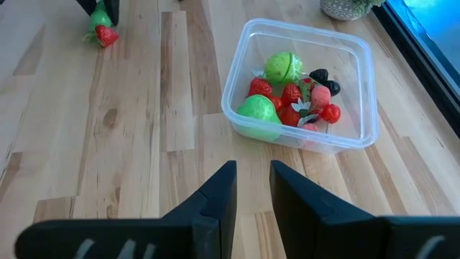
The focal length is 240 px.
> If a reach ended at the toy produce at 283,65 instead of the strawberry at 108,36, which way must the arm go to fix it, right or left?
left
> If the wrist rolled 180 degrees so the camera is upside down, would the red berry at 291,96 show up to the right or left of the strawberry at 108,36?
left
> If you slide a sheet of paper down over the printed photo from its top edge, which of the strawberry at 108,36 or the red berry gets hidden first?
the strawberry
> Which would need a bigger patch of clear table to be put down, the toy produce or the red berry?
the toy produce
